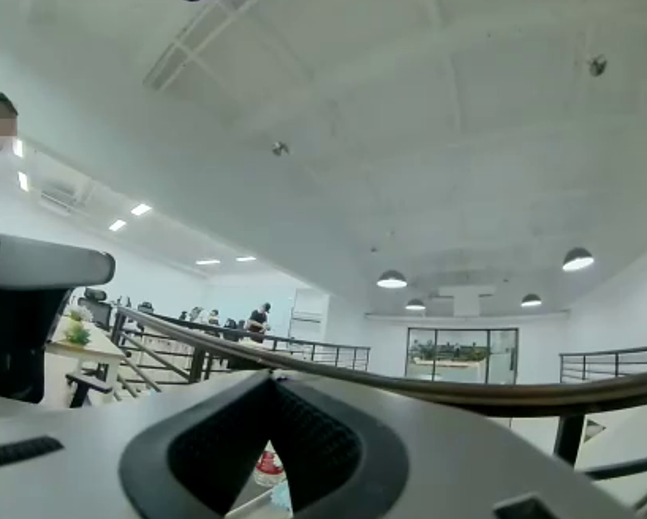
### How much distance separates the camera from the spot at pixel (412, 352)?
674.5 cm

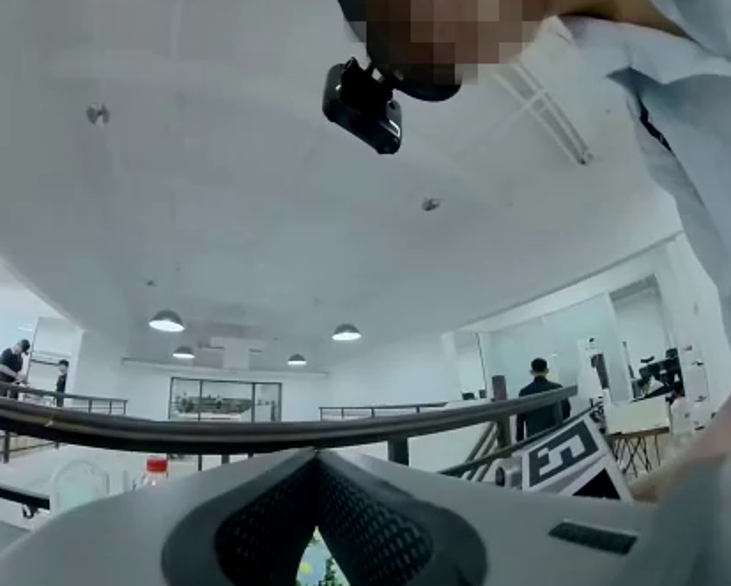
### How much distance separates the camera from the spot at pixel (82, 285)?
272.5 cm

